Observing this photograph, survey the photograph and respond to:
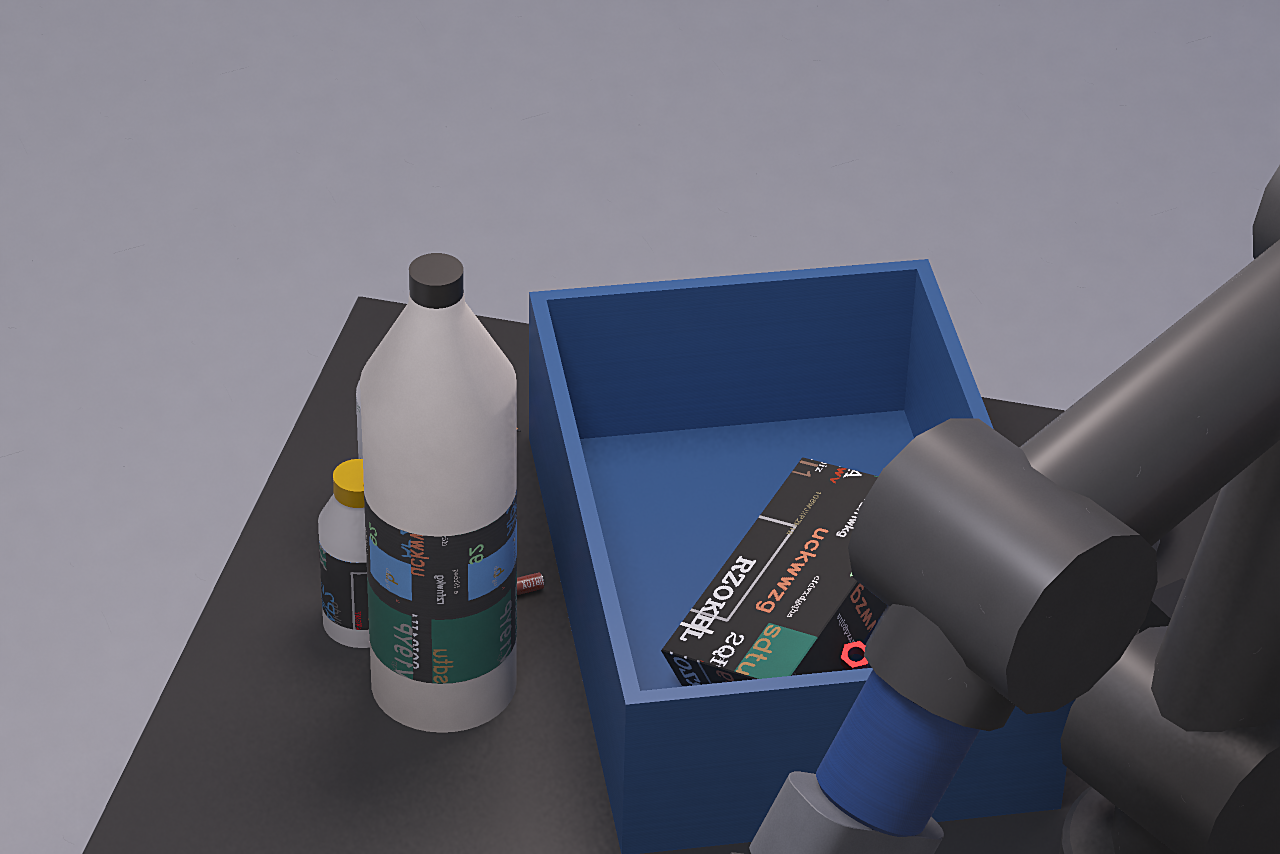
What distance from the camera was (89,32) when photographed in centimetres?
373.6

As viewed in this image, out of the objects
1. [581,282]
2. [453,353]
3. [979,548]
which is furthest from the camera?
[581,282]

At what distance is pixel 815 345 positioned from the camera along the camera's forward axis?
7.393ft

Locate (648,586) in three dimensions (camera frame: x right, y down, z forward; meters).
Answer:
(0.005, 0.100, 2.161)

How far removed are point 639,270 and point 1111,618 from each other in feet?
5.958

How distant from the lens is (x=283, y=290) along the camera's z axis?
3389 mm

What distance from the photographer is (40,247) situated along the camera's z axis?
3434mm

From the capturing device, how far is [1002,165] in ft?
11.746

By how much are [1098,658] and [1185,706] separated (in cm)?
22.6

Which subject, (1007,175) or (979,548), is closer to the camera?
(979,548)

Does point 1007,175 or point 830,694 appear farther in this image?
point 1007,175

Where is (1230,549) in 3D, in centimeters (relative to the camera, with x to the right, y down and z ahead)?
(31.1, 6.5, 182.4)

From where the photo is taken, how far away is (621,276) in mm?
3418

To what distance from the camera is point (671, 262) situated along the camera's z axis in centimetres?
343.8

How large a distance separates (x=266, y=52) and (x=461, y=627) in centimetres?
180.5

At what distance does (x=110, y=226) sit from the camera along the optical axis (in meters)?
3.464

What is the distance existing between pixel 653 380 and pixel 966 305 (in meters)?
1.189
